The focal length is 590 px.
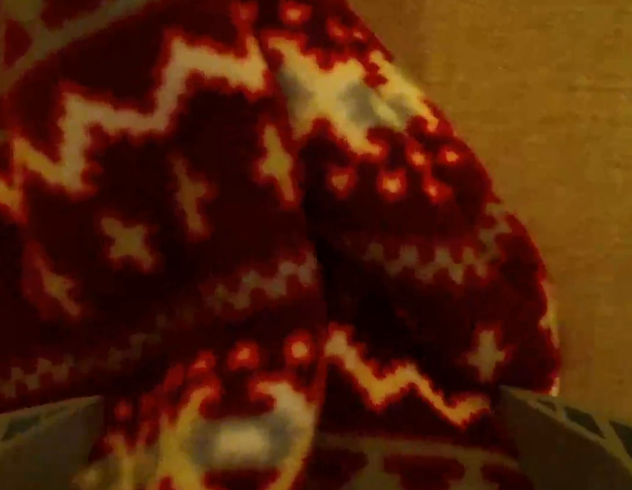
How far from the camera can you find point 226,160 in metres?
0.099

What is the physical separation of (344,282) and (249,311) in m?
0.019

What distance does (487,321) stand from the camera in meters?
0.099

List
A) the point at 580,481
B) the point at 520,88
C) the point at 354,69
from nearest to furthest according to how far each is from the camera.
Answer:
1. the point at 580,481
2. the point at 354,69
3. the point at 520,88

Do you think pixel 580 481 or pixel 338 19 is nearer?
pixel 580 481

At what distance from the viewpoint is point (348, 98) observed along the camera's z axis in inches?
4.03

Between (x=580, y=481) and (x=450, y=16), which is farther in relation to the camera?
(x=450, y=16)

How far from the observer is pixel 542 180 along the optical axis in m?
0.126

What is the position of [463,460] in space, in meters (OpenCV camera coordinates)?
(0.025, 0.037, 0.098)

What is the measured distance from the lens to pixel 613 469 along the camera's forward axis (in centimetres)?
7.6

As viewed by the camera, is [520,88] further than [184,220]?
Yes

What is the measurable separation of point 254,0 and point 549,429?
0.094 metres

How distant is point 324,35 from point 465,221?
0.142 ft

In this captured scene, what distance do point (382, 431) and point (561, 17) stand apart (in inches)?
4.18

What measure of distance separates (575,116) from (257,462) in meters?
0.099

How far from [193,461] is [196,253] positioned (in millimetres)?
35

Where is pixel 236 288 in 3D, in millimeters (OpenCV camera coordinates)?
(-13, 7, 99)

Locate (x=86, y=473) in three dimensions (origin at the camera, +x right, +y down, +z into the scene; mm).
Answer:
(-45, 45, 110)

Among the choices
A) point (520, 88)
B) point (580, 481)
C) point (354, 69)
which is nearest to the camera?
point (580, 481)

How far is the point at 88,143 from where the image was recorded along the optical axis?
0.333ft

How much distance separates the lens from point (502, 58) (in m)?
0.138

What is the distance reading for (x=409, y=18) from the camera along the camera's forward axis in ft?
0.497

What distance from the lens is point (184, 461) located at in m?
0.094
